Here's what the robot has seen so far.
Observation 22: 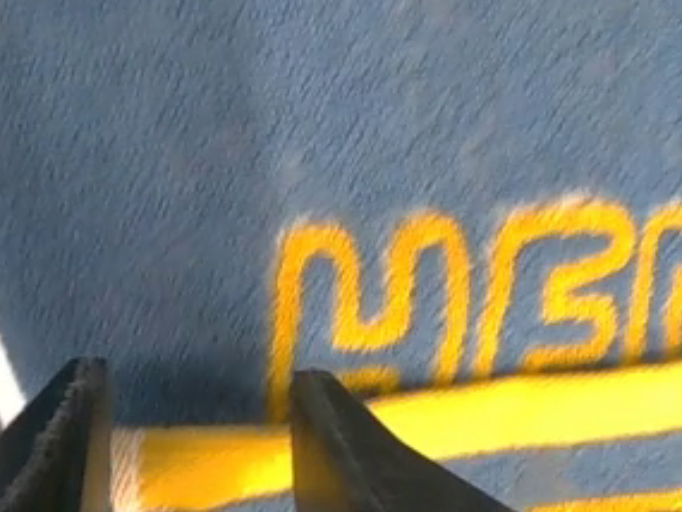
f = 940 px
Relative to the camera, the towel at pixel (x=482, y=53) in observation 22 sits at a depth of 15.8 centimetres.
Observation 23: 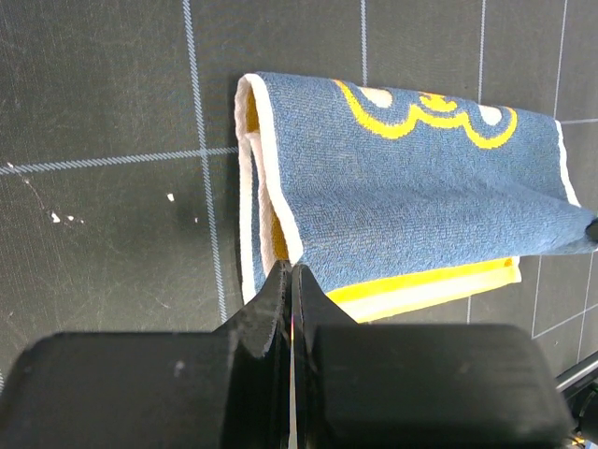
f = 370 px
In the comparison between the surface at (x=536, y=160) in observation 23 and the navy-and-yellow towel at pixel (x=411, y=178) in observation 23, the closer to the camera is the navy-and-yellow towel at pixel (x=411, y=178) in observation 23.
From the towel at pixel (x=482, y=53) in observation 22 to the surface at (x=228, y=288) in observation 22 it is 5.6 centimetres.
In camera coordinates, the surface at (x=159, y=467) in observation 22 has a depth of 15.7 centimetres.
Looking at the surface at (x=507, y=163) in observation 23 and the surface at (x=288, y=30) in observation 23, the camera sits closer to the surface at (x=288, y=30) in observation 23.
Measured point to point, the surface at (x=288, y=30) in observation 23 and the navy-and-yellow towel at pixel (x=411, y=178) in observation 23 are 10.7 centimetres apart.
